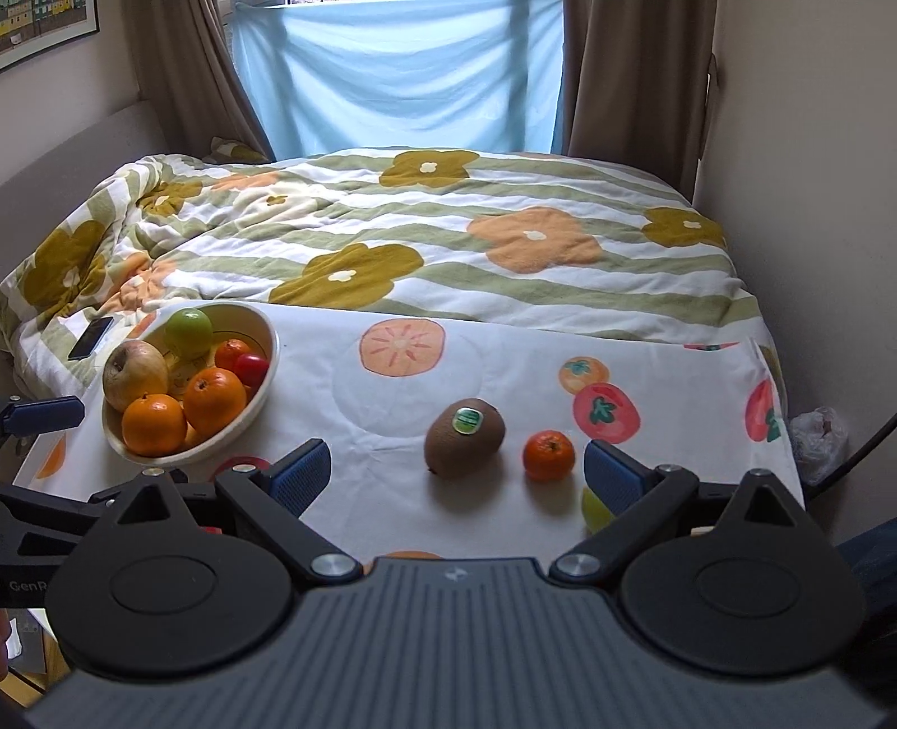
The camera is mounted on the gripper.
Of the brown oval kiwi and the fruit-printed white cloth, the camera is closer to the brown oval kiwi.
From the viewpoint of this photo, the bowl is 0.306 m away.
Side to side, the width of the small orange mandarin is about 0.037 m.
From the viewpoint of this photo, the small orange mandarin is 0.271 m away.
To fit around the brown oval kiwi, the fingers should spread 0.062 m.
